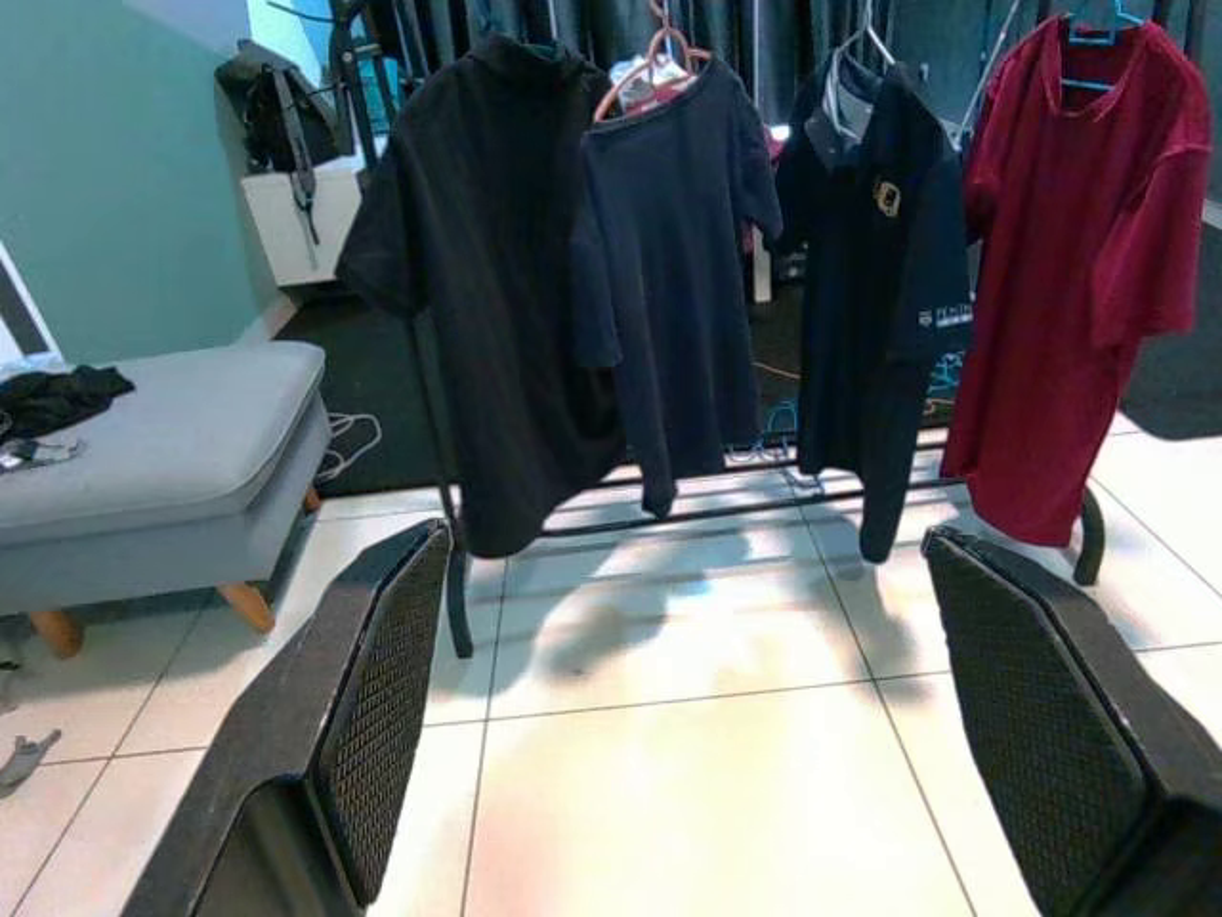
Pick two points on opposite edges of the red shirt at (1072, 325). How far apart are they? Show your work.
Actual size ≈ 59.8 cm
Endpoints: (1053, 543), (1098, 46)
Size in pixels = √((1098 − 1053)² + (543 − 46)²) = 499 px
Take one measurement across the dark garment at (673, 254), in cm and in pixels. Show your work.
Actual size ≈ 49.5 cm
Endpoints: (648, 510), (691, 84)
Size in pixels = √((691 − 648)² + (510 − 84)²) = 428 px
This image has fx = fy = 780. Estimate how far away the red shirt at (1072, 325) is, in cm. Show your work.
Distance = focal length × actual size ÷ size in pixels = 780 × 59.8 ÷ 499 = 93.5 cm
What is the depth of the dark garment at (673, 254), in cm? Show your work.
Distance = focal length × actual size ÷ size in pixels = 780 × 49.5 ÷ 428 = 90.2 cm
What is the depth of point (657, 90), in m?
0.834
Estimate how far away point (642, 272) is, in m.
0.866
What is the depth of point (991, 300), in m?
0.957
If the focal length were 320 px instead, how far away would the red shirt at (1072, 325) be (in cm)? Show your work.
Distance = focal length × actual size ÷ size in pixels = 320 × 59.8 ÷ 499 = 38.3 cm
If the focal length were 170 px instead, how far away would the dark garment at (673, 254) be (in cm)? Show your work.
Distance = focal length × actual size ÷ size in pixels = 170 × 49.5 ÷ 428 = 19.7 cm
